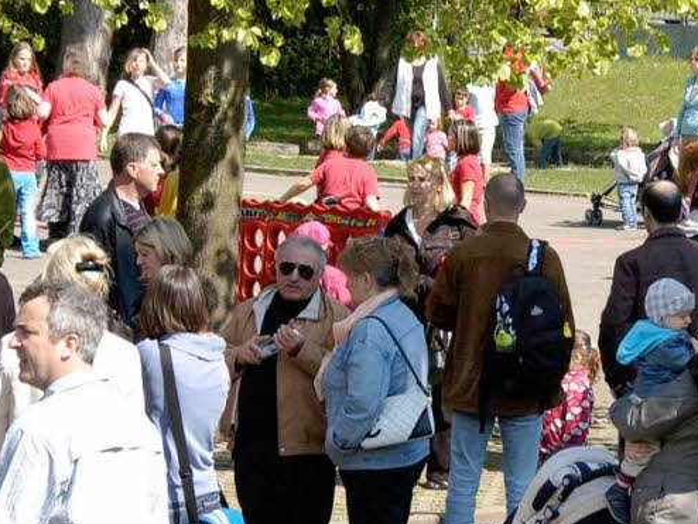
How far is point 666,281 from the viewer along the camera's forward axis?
56.8 ft

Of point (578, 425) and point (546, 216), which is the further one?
point (546, 216)

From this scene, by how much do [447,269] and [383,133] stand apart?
144 feet

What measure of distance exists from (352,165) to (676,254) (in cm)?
941

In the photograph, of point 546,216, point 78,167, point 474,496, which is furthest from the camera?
point 546,216

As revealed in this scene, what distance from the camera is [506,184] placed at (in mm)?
21256

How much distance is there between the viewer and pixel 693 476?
52.9 ft

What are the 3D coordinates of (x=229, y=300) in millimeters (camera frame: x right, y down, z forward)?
(-797, 255, 28916)

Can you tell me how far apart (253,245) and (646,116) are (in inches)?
1861

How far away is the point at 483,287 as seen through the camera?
2122 cm

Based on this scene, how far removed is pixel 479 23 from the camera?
83.2ft

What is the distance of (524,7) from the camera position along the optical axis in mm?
24996

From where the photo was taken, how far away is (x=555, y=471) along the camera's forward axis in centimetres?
1720

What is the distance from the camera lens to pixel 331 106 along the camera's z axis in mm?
61437

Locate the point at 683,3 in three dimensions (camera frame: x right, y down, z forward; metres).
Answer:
(1.95, -1.51, 25.32)

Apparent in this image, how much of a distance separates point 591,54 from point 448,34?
117 centimetres

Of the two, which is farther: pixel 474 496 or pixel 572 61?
pixel 572 61

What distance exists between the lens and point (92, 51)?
203ft

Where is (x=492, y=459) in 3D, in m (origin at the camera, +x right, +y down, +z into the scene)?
(0.94, 1.29, 28.25)

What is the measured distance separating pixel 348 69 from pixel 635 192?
26862 millimetres

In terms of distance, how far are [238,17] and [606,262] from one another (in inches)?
777

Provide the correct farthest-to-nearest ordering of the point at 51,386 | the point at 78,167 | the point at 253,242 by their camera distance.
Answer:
the point at 78,167 → the point at 253,242 → the point at 51,386
